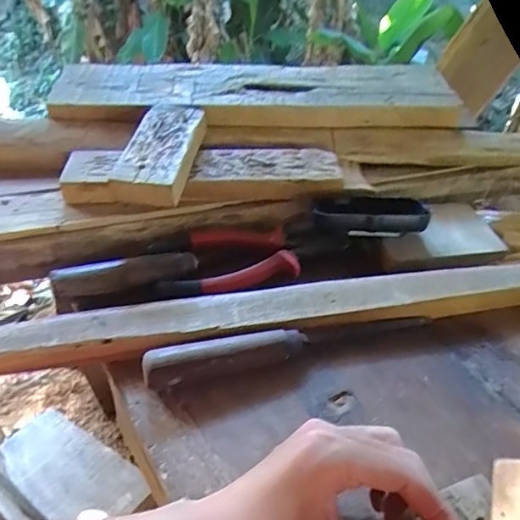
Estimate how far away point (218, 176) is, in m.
0.478
